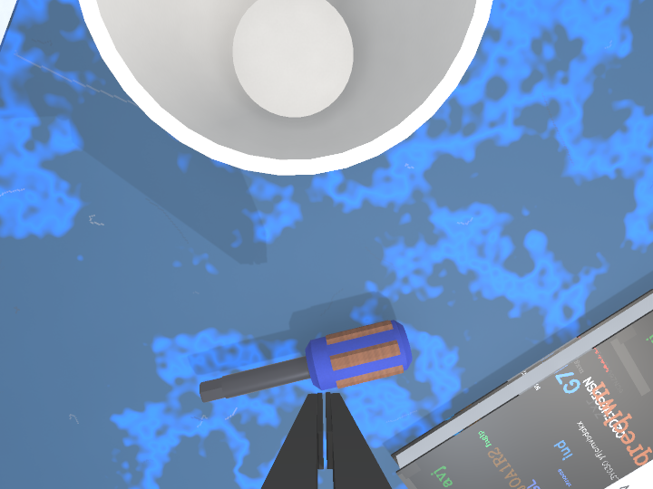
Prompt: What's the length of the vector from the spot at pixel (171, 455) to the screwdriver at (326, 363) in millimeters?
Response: 95 millimetres

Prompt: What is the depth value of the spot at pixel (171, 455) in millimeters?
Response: 226 millimetres

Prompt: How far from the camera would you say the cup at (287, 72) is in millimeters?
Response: 186 millimetres

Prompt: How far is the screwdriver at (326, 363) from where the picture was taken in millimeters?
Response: 196 millimetres

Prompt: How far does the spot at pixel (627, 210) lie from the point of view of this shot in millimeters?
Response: 212 millimetres

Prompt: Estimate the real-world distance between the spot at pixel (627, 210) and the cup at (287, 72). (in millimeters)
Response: 160 millimetres

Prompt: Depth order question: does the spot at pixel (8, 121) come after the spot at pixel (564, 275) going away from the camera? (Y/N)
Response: N

